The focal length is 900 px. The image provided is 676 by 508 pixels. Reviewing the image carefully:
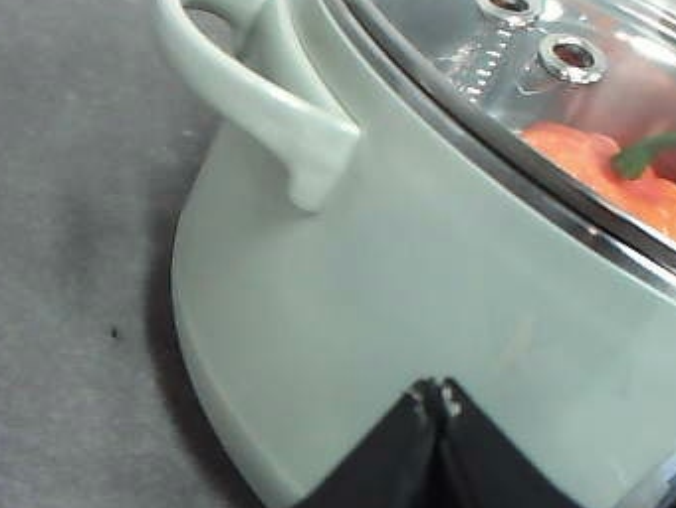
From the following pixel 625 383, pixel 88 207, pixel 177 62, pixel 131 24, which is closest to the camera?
pixel 625 383

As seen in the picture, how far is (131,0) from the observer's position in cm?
48.3

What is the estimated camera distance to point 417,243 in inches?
7.46

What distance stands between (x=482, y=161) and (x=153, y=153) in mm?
231

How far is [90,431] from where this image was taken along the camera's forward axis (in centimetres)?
26.4

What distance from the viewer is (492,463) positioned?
10.1 cm

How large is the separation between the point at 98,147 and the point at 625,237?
25.5 cm

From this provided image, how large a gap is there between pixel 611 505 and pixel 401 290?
0.063 m

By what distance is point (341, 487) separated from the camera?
0.319 feet

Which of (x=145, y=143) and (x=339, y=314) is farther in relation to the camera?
(x=145, y=143)

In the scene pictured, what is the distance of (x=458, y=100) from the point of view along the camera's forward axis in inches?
7.12

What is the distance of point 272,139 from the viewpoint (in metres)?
0.200

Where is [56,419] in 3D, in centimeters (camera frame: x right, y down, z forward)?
(-7.7, 4.6, 26.2)

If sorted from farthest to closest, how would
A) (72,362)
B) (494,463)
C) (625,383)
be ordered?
(72,362)
(625,383)
(494,463)

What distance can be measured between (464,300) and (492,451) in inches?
3.25

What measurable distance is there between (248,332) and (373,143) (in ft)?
0.225

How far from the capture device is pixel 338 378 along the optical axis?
8.42 inches

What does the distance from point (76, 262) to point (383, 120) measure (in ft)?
0.521

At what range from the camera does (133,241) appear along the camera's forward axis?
333 mm

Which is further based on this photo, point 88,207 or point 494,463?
point 88,207

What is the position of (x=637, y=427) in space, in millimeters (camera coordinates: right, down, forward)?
(60, 35, 177)

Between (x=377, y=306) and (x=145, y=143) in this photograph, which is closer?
(x=377, y=306)

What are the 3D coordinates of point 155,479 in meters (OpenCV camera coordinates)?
(-0.050, 0.062, 0.260)
